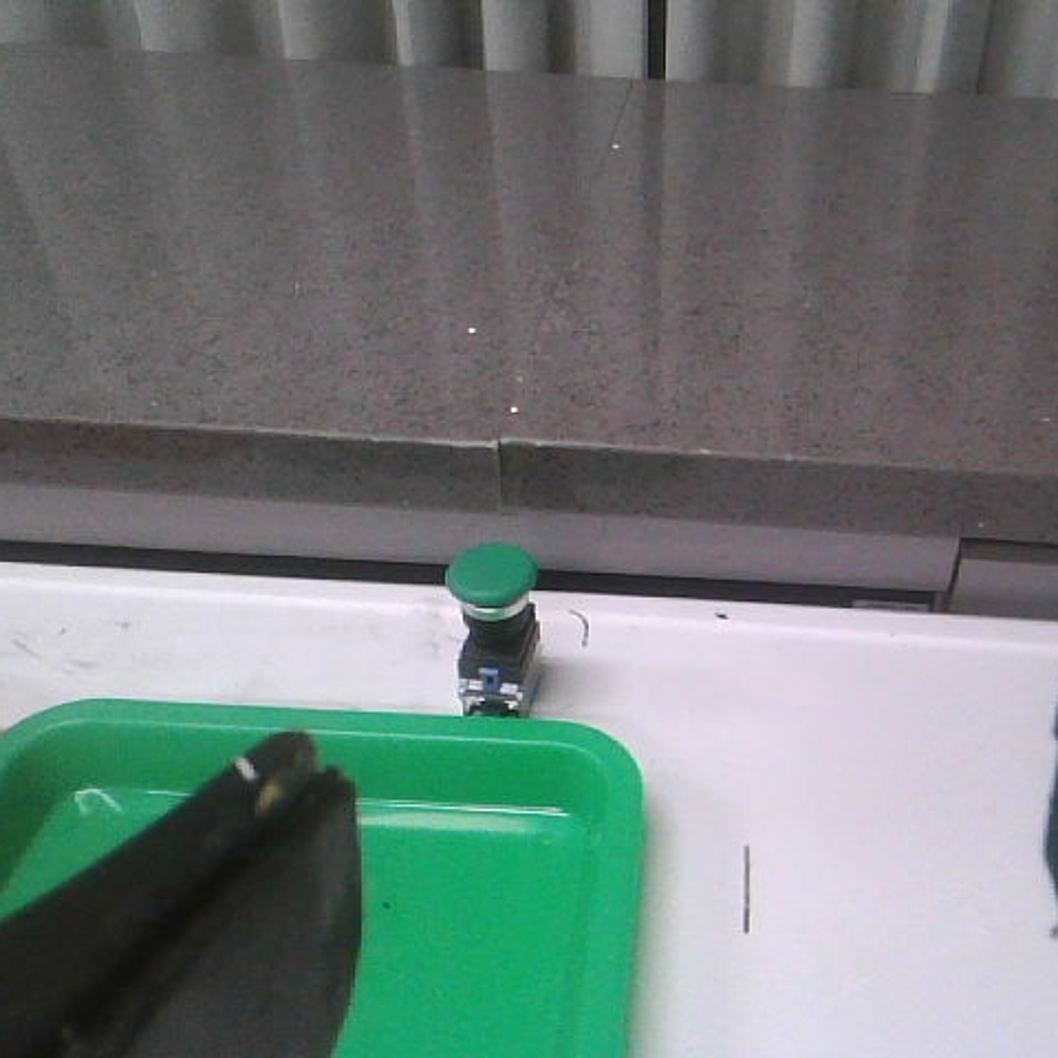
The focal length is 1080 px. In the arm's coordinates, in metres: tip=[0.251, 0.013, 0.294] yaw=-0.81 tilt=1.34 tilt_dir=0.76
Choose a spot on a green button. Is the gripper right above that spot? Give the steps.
Green button: at (490, 574)
Spot straight below the gripper: below the picture
Gap right in the picture ≈ -0.086 m
Gap up in the picture ≈ 0.284 m
Picture right, in the arm's axes = (cos(yaw), sin(yaw)) = (cos(-0.81), sin(-0.81)) = (0.689, -0.724)
Picture up, in the arm's axes = (-sin(yaw), cos(yaw)) = (0.724, 0.689)
Move = gap right × picture right + gap up × picture up = -0.086 × (0.689, -0.724) + 0.284 × (0.724, 0.689) = (0.146, 0.258) m
Goal = tip + move = (0.251, 0.013) + (0.146, 0.258) = (0.397, 0.271) m
Distance to move = √(0.146² + 0.258²) = 0.296 m
Lined up (within 0.02 m)? 0.296 ≥ 0.02, so no
